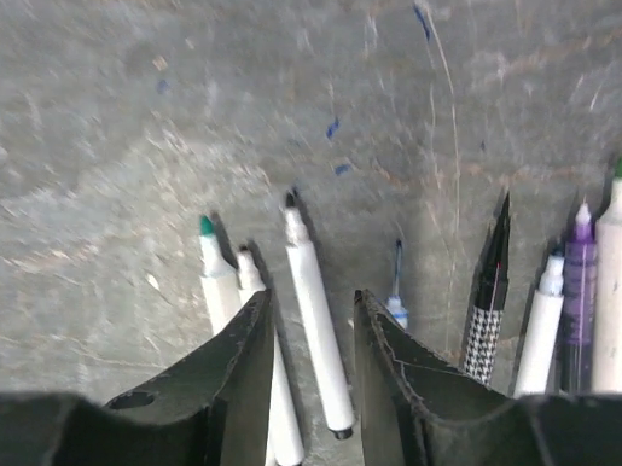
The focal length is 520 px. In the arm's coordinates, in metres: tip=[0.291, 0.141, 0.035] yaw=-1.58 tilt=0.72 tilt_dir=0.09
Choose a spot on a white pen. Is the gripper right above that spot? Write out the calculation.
White pen: at (324, 351)
Spot straight below the gripper: (322, 275)
Error right in the picture ~ 0.000 m
Error up in the picture ~ -0.026 m
Picture right, in the arm's axes = (cos(yaw), sin(yaw)) = (cos(-1.58), sin(-1.58)) = (-0.009, -1.000)
Picture up, in the arm's axes = (-sin(yaw), cos(yaw)) = (1.000, -0.009)
Move = error right * picture right + error up * picture up = 0.000 * (-0.009, -1.000) + (-0.026) * (1.000, -0.009) = (-0.026, 0.000) m
Goal = tip + move = (0.291, 0.141) + (-0.026, 0.000) = (0.265, 0.141) m
Length of the move = sqrt((-0.026)**2 + 0.000**2) = 0.026 m
Lined up (within 0.02 m)? 0.026 >= 0.02, so no
